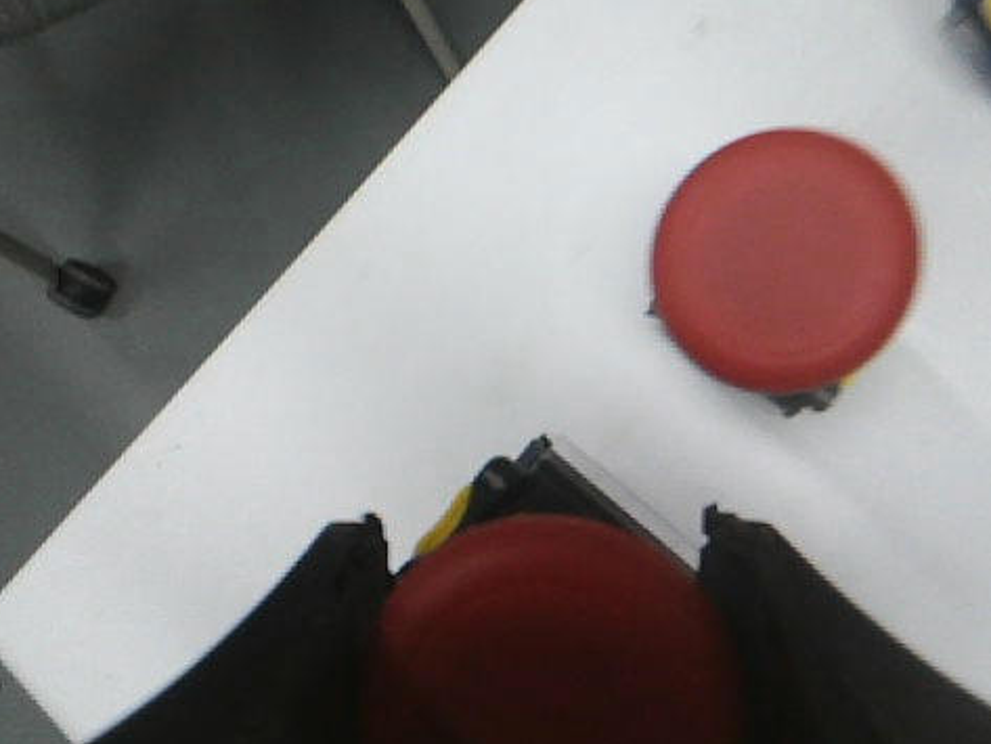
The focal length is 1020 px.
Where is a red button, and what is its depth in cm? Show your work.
Pixel: (784, 254)
Endpoints: (690, 355), (881, 164)
Size in the image = sqrt((881 - 690)^2 + (355 - 164)^2) = 270 px
Physical size: about 3.8 cm
Depth = focal length * physical size / size in the image = 1020 * 3.8 / 270 = 14.4 cm
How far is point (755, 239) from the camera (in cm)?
14.9
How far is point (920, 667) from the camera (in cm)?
8.7
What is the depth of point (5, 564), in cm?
106.8
